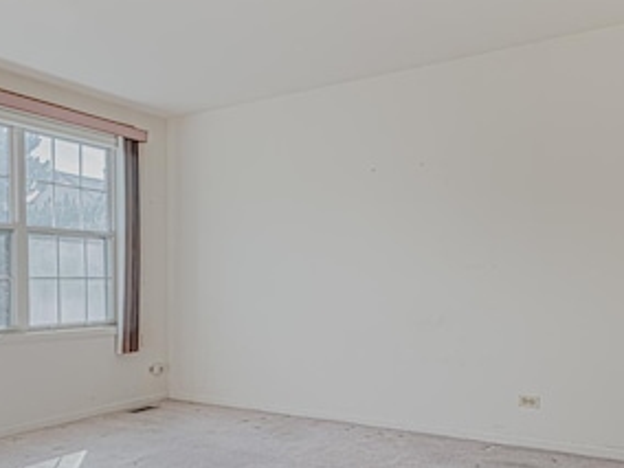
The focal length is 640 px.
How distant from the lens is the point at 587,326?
428 centimetres

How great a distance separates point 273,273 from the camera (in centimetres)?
541

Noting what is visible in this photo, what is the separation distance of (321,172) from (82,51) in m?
2.04

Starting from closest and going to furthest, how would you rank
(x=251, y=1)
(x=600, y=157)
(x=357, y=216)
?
(x=251, y=1), (x=600, y=157), (x=357, y=216)

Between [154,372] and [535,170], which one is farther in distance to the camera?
[154,372]

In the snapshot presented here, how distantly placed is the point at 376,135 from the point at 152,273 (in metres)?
2.31

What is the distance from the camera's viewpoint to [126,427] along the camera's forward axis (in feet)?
15.1

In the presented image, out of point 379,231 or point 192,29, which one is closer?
point 192,29

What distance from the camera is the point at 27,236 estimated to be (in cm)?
457

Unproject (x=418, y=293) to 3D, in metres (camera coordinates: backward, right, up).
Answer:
(-4.81, 0.74, -0.45)

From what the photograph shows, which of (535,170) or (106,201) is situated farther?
(106,201)

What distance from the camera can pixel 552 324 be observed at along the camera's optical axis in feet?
14.4

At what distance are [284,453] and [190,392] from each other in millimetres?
1939

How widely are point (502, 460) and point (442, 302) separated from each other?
1.16m

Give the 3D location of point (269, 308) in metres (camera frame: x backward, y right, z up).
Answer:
(-5.42, -0.38, -0.64)

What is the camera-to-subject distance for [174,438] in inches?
171

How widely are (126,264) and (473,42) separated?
10.2 ft

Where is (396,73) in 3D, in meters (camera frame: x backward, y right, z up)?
(-4.98, 0.58, 1.15)

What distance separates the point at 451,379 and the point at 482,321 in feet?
1.49

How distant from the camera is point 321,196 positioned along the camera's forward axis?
525 centimetres

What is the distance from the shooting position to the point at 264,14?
3807 millimetres

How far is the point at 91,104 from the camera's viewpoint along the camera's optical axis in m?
5.16

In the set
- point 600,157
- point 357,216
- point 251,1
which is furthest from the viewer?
point 357,216
